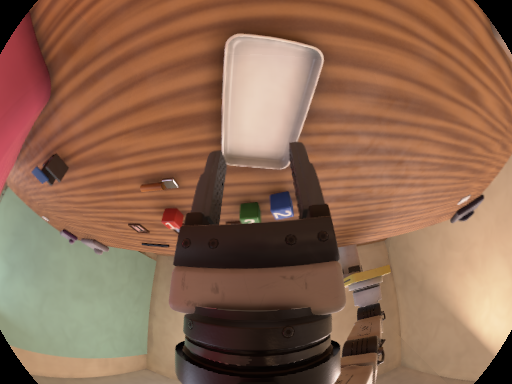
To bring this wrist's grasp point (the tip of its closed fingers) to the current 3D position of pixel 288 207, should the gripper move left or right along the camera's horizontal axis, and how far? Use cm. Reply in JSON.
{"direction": "right", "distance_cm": 5.9}

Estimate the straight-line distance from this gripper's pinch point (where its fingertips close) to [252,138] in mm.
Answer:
120

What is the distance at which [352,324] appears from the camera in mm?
2419

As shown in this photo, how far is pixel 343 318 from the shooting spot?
8.360ft

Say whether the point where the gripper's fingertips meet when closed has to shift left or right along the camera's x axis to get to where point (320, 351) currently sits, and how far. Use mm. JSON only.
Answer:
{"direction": "right", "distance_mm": 21}

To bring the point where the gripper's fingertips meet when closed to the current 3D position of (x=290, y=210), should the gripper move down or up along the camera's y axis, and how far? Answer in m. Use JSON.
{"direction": "down", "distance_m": 0.063}

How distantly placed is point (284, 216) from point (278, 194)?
4.5 centimetres

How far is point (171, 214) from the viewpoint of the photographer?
1.238 ft

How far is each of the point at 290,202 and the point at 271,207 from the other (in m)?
0.04

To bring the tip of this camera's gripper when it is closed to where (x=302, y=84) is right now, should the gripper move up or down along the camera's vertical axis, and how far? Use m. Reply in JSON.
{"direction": "up", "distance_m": 0.097}

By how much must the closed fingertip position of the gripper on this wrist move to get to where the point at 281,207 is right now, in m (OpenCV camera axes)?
(0.047, 0.057, 0.193)

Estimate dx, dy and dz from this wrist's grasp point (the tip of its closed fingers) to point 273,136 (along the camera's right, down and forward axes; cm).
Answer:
(2.4, -4.9, 10.8)

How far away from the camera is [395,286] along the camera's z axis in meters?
2.62

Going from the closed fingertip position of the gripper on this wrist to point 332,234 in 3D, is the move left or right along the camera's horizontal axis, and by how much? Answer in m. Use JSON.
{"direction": "right", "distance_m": 0.030}

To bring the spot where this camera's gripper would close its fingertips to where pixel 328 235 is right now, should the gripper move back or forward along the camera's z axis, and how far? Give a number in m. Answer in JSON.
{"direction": "back", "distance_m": 0.063}

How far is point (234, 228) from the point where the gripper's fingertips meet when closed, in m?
0.07

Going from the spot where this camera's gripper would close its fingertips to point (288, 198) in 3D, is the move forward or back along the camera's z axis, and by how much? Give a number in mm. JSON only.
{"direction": "forward", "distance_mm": 199}

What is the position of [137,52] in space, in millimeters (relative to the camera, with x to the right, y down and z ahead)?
(-139, -164, 125)

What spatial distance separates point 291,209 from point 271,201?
42 mm

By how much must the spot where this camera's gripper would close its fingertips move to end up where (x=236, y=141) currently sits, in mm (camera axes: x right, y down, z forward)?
(-28, -44, 115)
